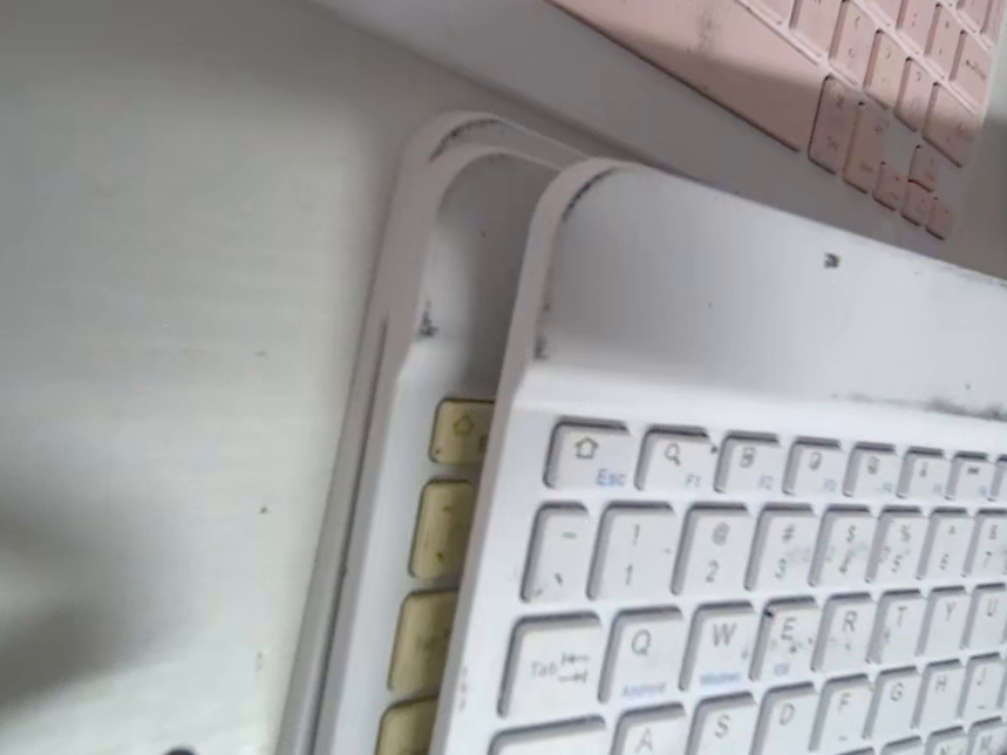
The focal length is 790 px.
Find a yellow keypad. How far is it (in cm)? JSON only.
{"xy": [439, 621], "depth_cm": 12.1}
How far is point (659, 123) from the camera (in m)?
0.143
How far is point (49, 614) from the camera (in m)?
0.094
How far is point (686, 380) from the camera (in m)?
0.125
